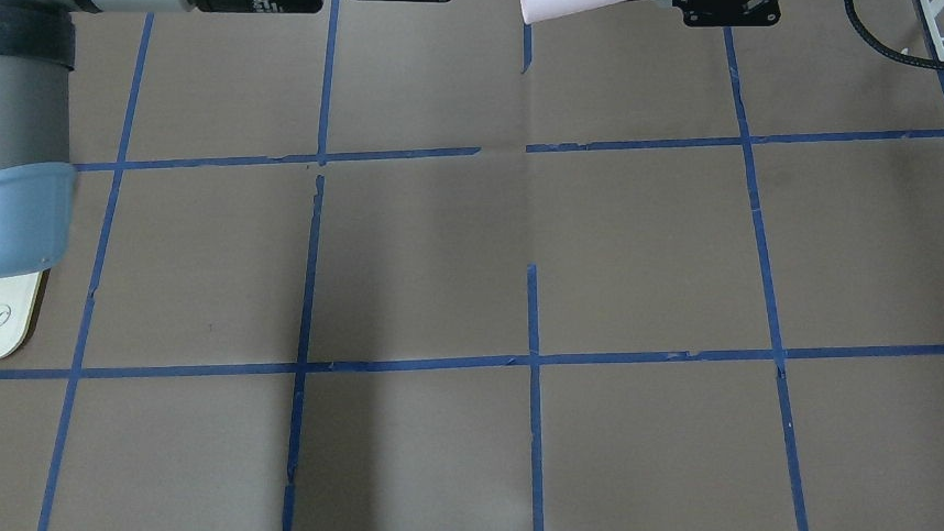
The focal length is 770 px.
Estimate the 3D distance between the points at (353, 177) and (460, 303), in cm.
19.7
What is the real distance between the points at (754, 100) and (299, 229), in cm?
54.2
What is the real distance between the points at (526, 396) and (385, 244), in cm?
22.3
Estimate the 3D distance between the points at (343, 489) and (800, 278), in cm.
50.8
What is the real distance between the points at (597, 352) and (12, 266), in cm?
56.6
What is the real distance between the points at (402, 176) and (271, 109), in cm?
19.0
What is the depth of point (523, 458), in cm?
74.3
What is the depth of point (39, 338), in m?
0.826
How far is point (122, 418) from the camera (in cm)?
78.1
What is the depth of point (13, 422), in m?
0.788
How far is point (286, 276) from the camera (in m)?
0.837
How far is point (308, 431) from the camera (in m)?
0.768
